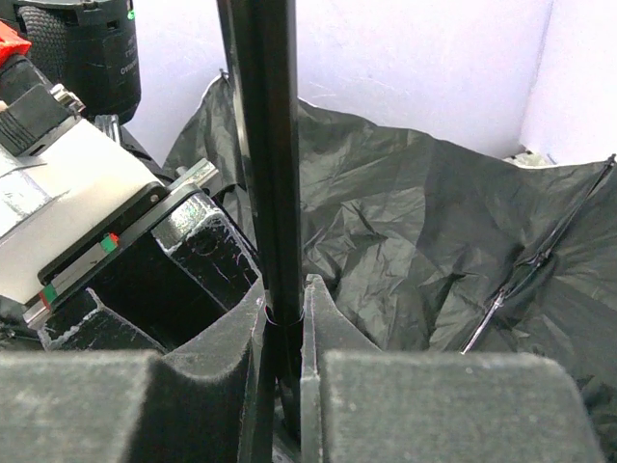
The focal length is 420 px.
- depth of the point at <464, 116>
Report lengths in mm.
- The point at <464, 116> lies at roughly 679 millimetres from the camera.
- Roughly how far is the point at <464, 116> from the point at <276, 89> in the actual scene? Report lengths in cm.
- The vector from the point at <464, 116> to the point at <276, 89> has a length of 69.5 centimetres.
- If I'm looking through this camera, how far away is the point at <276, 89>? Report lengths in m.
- The depth of the point at <276, 89> is 0.055 metres.
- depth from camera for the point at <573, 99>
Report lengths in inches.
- The distance between the lens and the point at <573, 99> is 23.7 inches.
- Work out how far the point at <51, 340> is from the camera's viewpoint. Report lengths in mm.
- The estimated depth of the point at <51, 340> from the camera is 129 millimetres.
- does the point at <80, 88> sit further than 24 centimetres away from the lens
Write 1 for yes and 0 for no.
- 0
